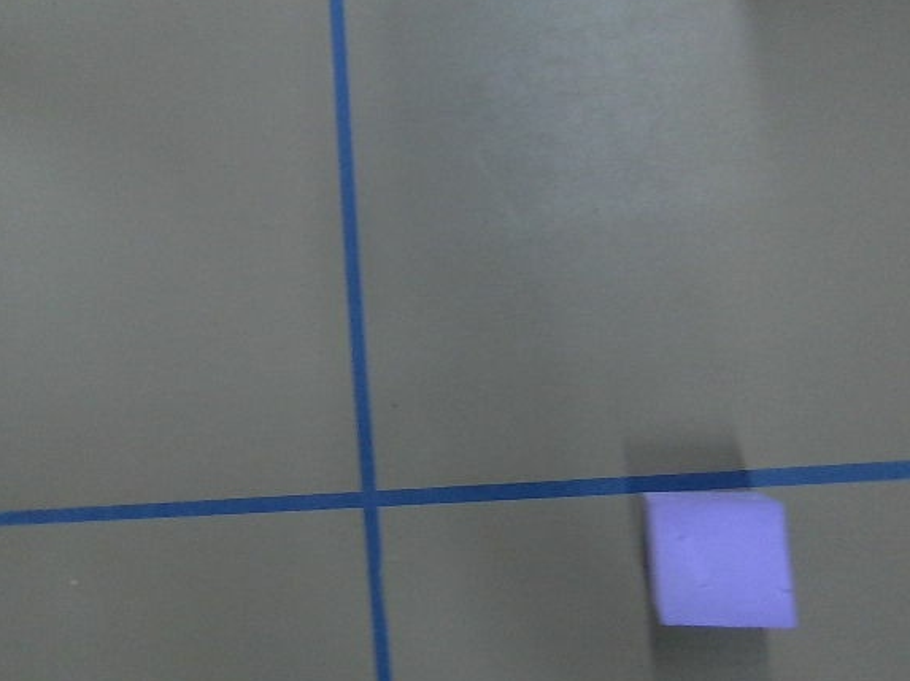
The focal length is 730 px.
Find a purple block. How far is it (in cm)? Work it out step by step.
Pixel: (718, 543)
Endpoints: (650, 560), (788, 560)
Span in pixels = 788 − 650 = 138 px
Physical span ≈ 6.1 cm
Distance from the camera = focal length × physical span / span in pixels = 730 × 6.1 / 138 = 32.3 cm
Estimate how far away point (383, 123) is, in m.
0.46
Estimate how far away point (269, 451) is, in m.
0.47
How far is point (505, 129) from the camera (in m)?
0.45
